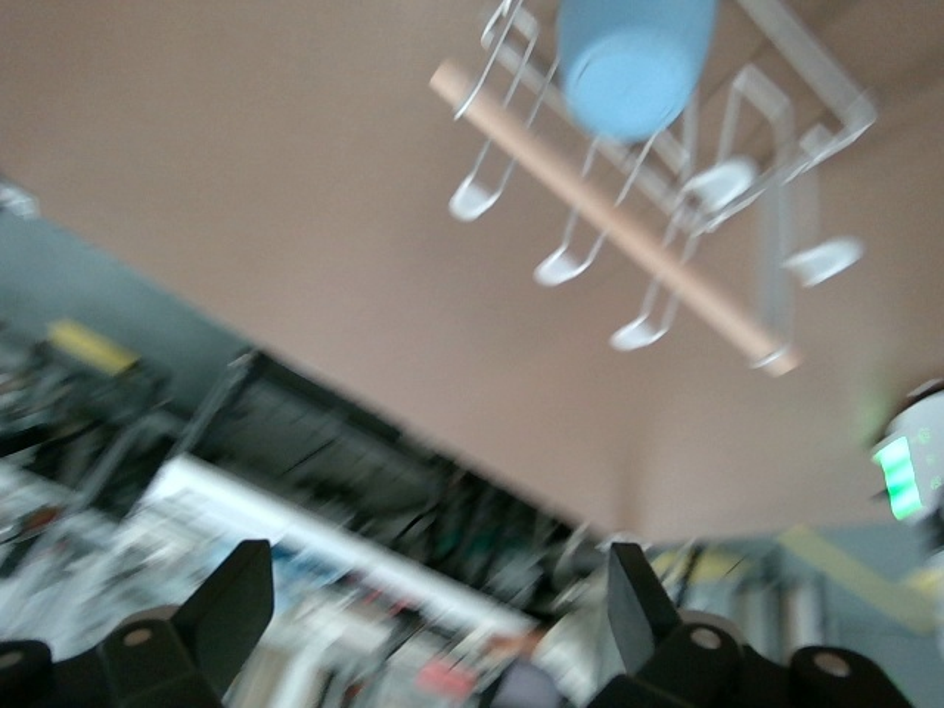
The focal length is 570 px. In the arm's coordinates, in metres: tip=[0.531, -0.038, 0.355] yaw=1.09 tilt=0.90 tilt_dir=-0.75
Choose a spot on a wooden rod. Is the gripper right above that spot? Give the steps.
Wooden rod: at (612, 221)
Where the gripper would land: (570, 187)
Error right in the picture ≈ 0.022 m
Error up in the picture ≈ -0.017 m
Picture right, in the arm's axes = (cos(yaw), sin(yaw)) = (cos(1.09), sin(1.09)) = (0.462, 0.887)
Picture up, in the arm's axes = (-sin(yaw), cos(yaw)) = (-0.887, 0.462)
Move = error right · picture right + error up · picture up = 0.022 · (0.462, 0.887) + (-0.017) · (-0.887, 0.462) = (0.025, 0.012) m
Goal = tip + move = (0.531, -0.038) + (0.025, 0.012) = (0.556, -0.026) m
Length of the move = √(0.025² + 0.012²) = 0.028 m
Lined up (within 0.02 m)? 0.028 ≥ 0.02, so no
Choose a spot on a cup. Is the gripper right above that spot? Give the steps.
Cup: at (634, 67)
Where the gripper would land: (570, 187)
Error right in the picture ≈ 0.018 m
Error up in the picture ≈ 0.054 m
Picture right, in the arm's axes = (cos(yaw), sin(yaw)) = (cos(1.09), sin(1.09)) = (0.462, 0.887)
Picture up, in the arm's axes = (-sin(yaw), cos(yaw)) = (-0.887, 0.462)
Move = error right · picture right + error up · picture up = 0.018 · (0.462, 0.887) + 0.054 · (-0.887, 0.462) = (-0.040, 0.041) m
Goal = tip + move = (0.531, -0.038) + (-0.040, 0.041) = (0.491, 0.003) m
Length of the move = √((-0.040)² + 0.041²) = 0.057 m
Lined up (within 0.02 m)? 0.057 ≥ 0.02, so no
